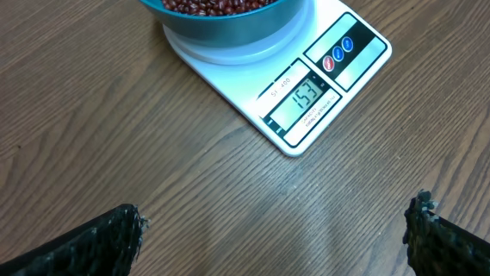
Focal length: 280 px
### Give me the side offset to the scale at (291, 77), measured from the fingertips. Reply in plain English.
The TCP must translate sideways to align with the scale, by 14 millimetres right.

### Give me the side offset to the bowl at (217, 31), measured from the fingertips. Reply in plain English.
The TCP must translate sideways to align with the bowl, by 42 millimetres left.

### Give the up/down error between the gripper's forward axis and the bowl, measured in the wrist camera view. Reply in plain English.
On the wrist cam picture, the bowl is away from where the fingers aim, vertically, by 42 millimetres up.

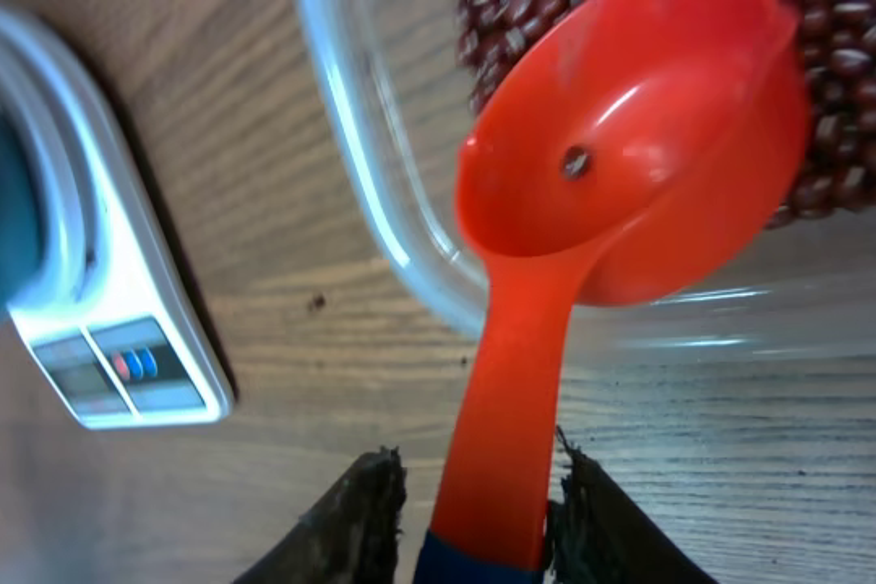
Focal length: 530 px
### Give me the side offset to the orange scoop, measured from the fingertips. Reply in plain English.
The TCP must translate sideways to align with the orange scoop, by 32 millimetres right.

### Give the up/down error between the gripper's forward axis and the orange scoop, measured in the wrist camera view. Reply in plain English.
On the wrist cam picture, the orange scoop is away from where the fingers aim, vertically, by 50 millimetres up.

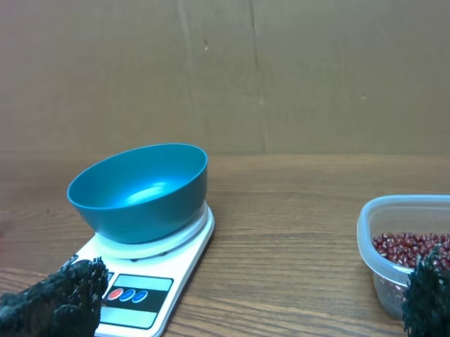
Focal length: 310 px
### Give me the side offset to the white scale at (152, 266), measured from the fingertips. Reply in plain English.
The TCP must translate sideways to align with the white scale, by 119 millimetres left.

